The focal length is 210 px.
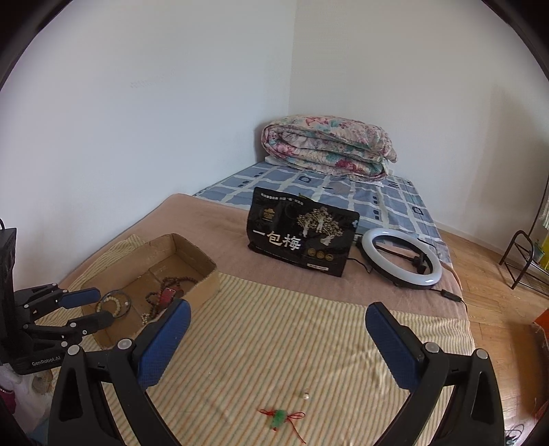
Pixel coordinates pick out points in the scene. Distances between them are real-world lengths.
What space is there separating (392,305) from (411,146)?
1351 millimetres

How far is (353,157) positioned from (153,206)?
97.7cm

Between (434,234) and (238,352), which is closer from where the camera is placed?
(238,352)

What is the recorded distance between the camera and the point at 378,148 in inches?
34.29

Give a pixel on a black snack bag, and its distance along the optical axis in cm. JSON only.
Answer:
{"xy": [299, 237], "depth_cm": 44.7}

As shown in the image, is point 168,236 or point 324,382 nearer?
point 324,382

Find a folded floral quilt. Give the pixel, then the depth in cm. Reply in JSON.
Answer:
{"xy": [326, 146], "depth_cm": 102.6}

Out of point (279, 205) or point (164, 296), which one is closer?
point (164, 296)

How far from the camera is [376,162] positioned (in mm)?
959

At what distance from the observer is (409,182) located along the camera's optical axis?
1227 mm

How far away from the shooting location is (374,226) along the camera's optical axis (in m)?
0.674

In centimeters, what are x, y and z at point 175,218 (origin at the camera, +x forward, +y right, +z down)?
(60.0, -31.0, -6.4)

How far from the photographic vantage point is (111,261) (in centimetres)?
41.2

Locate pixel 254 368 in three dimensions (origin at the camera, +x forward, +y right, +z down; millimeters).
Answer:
(271, -32, 192)

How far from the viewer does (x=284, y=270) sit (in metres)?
0.455

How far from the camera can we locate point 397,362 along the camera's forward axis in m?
0.068

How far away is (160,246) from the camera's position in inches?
16.52

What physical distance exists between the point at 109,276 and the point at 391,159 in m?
1.220

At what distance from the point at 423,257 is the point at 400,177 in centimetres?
111.9

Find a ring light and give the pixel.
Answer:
(401, 261)
